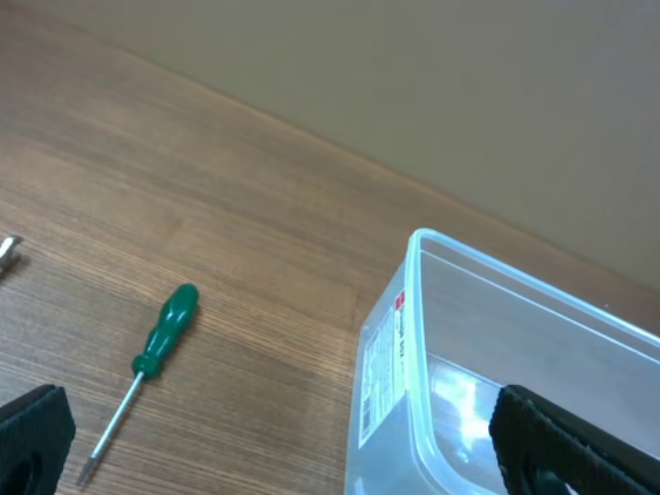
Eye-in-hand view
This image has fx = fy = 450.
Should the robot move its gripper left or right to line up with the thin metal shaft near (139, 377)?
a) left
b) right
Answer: a
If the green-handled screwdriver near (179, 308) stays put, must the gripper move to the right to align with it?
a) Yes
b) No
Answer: b
